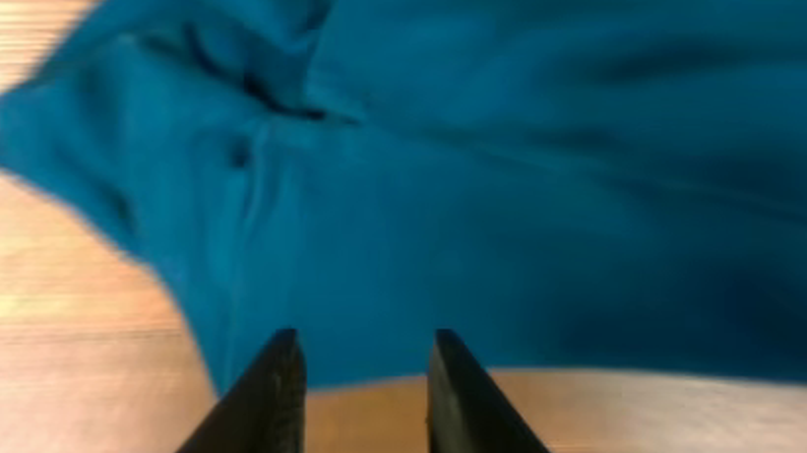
Relative to the gripper, the blue cloth at (x=556, y=130) is on the right.
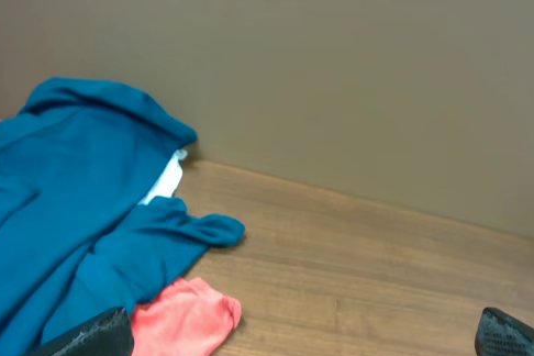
Relative to the gripper, the blue cloth at (x=68, y=253) is on the left.
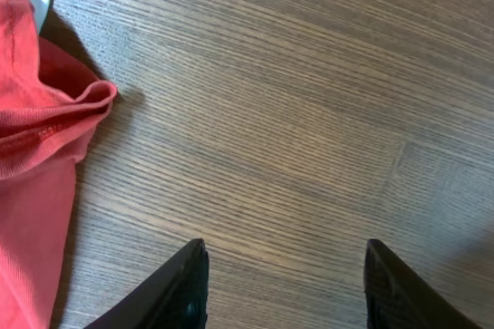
Relative to the gripper, the red shirt at (x=22, y=100) is on the left.
